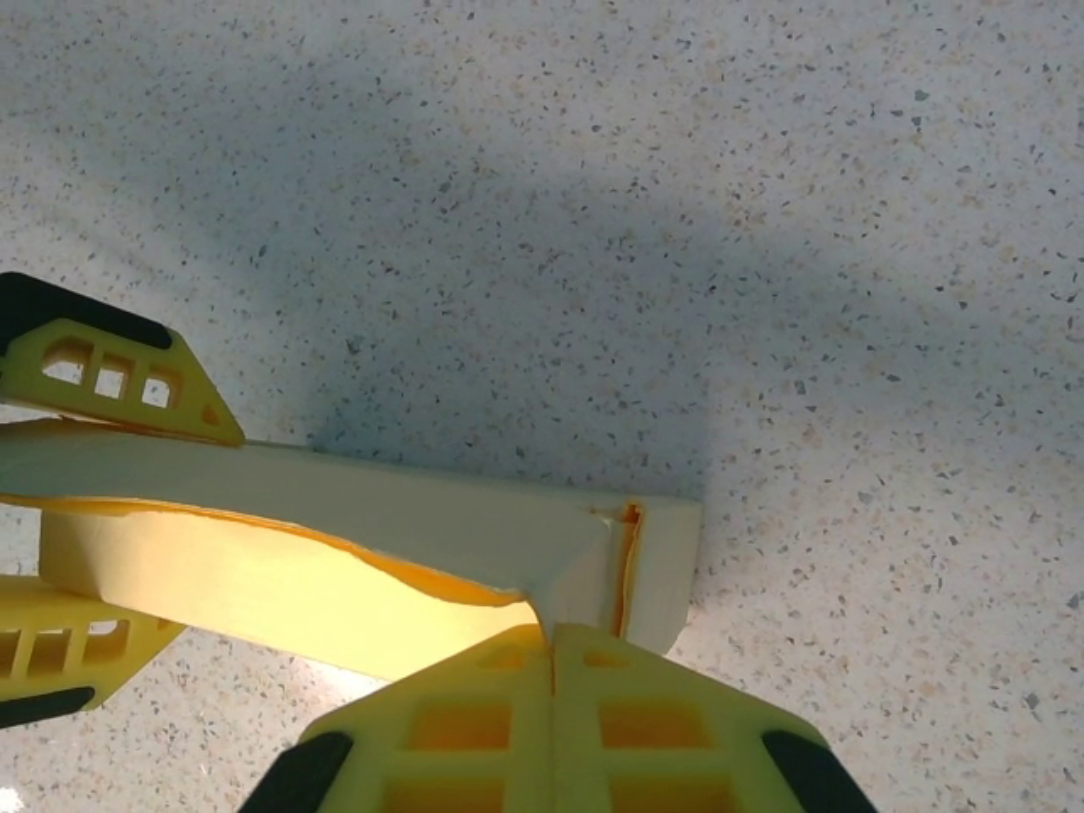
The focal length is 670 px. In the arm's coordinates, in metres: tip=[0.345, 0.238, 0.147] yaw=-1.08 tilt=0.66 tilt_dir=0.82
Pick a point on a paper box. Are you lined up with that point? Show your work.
Paper box: pixel (307, 585)
Spot straight below the gripper: (652, 579)
Gap right in the picture ≈ -0.052 m
Gap up in the picture ≈ 0.009 m
Picture right, in the arm's axes = (cos(yaw), sin(yaw)) = (cos(-1.08), sin(-1.08)) = (0.471, -0.882)
Picture up, in the arm's axes = (-sin(yaw), cos(yaw)) = (0.882, 0.471)
Move = gap right · picture right + gap up · picture up = -0.052 · (0.471, -0.882) + 0.009 · (0.882, 0.471) = (-0.017, 0.050) m
Goal = tip + move = (0.345, 0.238) + (-0.017, 0.050) = (0.328, 0.288) m
Distance to move = √((-0.017)² + 0.050²) = 0.053 m
Lined up (within 0.02 m)? 0.053 ≥ 0.02, so no
